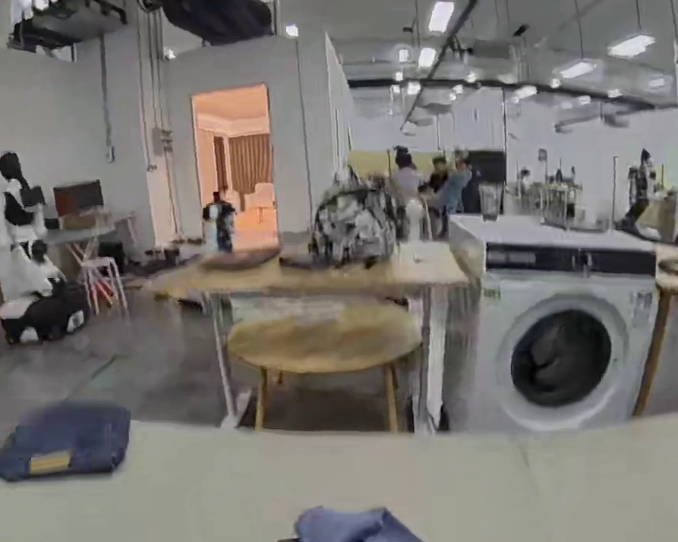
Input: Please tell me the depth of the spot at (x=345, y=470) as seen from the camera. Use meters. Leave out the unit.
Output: 0.65
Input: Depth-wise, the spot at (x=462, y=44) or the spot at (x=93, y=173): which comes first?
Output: spot at (x=93, y=173)
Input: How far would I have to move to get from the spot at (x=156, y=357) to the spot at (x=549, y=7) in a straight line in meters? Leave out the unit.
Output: 8.92
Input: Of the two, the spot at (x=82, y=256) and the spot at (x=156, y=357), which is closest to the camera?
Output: spot at (x=156, y=357)
